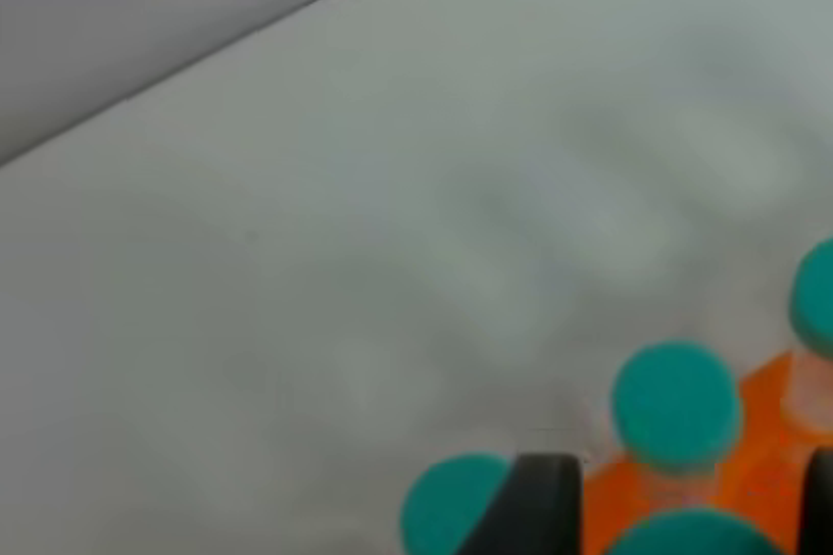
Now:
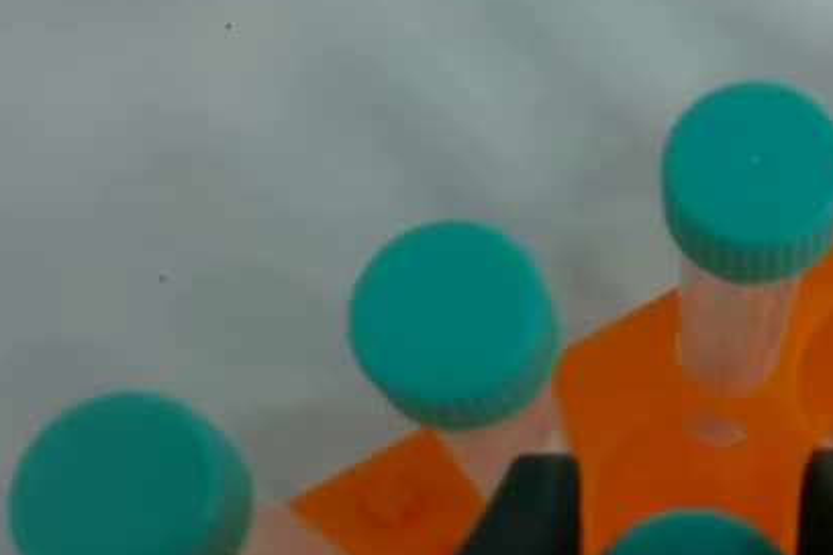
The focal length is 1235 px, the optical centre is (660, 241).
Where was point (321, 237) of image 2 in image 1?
[333, 421]
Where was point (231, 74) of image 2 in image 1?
[247, 283]
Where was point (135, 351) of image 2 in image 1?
[187, 533]
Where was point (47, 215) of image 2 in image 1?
[103, 420]
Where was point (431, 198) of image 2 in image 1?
[422, 380]
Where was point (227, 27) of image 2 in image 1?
[240, 242]
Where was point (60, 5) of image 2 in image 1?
[96, 233]
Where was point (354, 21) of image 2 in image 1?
[346, 228]
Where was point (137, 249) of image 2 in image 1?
[181, 444]
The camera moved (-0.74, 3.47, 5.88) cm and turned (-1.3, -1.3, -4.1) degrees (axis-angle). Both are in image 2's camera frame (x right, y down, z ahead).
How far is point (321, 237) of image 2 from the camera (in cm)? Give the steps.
In image 1: (333, 421)
Lens distortion: small
Corrected for the turn = (333, 421) rotated by (1.3, 1.3, 4.1) degrees = (353, 369)
Parallax in y = 369 - 237 = 132 px
Pixels from centre = 369 - 241 = 128 px
Depth = (focal length * move down - pixels from centre * move ahead) / parallax = (1235 * 3.47 - 128 * 5.88) / 132 = (4285.45 - 752.64) / 132 = 3532.81 / 132 = 26.8 cm
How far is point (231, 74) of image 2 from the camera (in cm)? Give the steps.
In image 1: (247, 283)
Lens distortion: small
Corrected for the turn = (247, 283) rotated by (1.3, 1.3, 4.1) degrees = (277, 226)
Parallax in y = 226 - 74 = 152 px
Pixels from centre = 226 - 241 = -15 px
Depth = (focal length * move down - pixels from centre * move ahead) / parallax = (1235 * 3.47 - (-15) * 5.88) / 152 = (4285.45 - (-88.2)) / 152 = 4373.65 / 152 = 28.8 cm
